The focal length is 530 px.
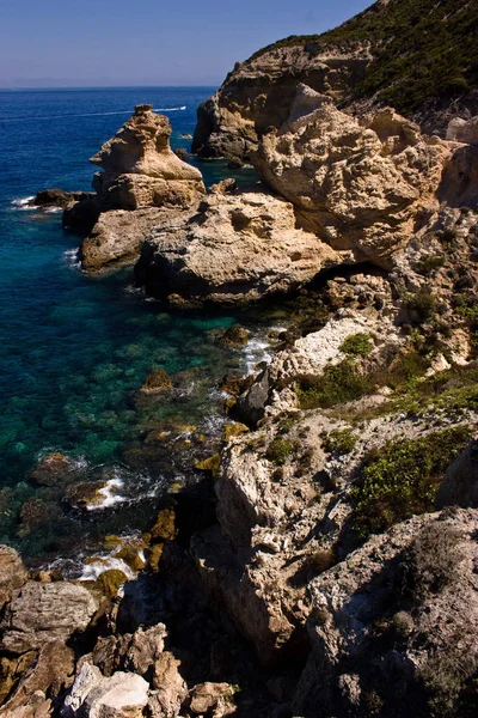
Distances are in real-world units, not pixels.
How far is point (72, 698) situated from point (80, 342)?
2005cm

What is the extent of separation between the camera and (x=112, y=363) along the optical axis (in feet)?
88.3

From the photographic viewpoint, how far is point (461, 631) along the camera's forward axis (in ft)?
24.0

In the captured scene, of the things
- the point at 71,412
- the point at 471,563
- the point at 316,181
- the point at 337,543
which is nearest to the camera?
the point at 471,563

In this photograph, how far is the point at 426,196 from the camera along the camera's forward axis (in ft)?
101

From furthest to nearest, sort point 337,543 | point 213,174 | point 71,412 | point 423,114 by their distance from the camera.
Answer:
point 213,174, point 423,114, point 71,412, point 337,543

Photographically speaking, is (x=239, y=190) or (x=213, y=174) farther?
(x=213, y=174)

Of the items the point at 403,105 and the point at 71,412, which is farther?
the point at 403,105

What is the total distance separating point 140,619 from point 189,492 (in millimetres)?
5497

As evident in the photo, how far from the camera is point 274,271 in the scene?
31000 mm

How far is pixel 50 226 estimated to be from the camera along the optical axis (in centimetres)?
4822

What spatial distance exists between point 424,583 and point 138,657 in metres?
7.24

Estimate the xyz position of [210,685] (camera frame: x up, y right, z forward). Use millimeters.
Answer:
(-6665, -575, 10859)

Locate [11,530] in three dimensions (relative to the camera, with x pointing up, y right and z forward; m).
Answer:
(-5.74, -7.62, 17.75)

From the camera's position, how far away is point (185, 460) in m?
20.5

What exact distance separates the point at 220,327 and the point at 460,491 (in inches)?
848

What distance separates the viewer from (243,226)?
102ft

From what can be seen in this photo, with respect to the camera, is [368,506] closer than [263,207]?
Yes

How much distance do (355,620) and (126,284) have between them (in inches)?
1198

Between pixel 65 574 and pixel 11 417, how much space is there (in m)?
9.05

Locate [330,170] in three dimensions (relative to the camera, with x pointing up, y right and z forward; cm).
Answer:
(1107, 538, 3120)

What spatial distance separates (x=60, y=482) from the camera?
19.5 meters

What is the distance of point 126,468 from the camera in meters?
20.2
